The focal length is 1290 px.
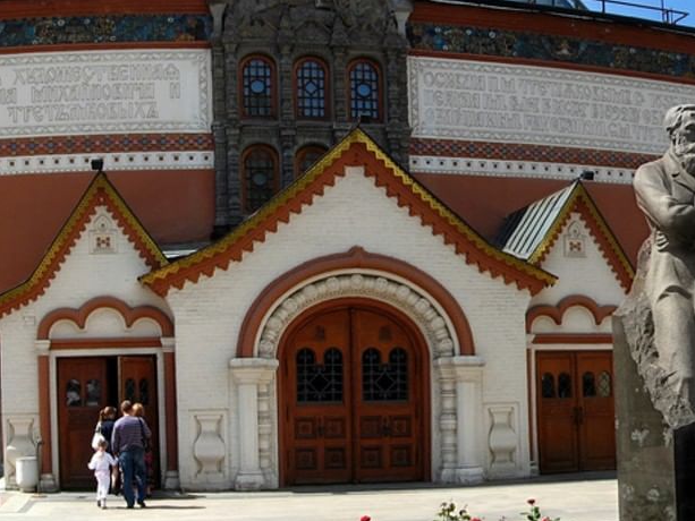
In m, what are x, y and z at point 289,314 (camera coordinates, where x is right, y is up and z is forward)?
(-0.91, -0.86, 20.79)

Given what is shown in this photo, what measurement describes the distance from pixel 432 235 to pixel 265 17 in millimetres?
6381

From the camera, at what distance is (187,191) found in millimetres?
25010

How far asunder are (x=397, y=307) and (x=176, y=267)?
143 inches

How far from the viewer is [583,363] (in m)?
22.5

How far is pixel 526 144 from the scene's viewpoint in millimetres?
26287

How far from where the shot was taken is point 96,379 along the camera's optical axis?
21.8 m

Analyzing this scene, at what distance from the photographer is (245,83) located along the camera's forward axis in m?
25.3

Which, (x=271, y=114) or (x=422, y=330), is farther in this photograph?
(x=271, y=114)

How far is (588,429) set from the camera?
22.4 m

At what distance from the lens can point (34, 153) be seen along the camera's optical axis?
25.1 m

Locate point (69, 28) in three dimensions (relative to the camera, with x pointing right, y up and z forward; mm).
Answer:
(-5315, 4465, 25279)

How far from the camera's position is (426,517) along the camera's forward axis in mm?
16663

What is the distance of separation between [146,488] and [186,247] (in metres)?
5.46

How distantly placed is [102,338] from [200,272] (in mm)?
2147

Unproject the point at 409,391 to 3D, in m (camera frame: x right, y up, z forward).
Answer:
(1.04, -2.18, 21.47)

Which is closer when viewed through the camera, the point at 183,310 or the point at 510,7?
the point at 183,310

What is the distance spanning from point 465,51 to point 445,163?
2.36 meters

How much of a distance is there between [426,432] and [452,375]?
3.55 feet

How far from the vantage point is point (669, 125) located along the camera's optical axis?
967 centimetres
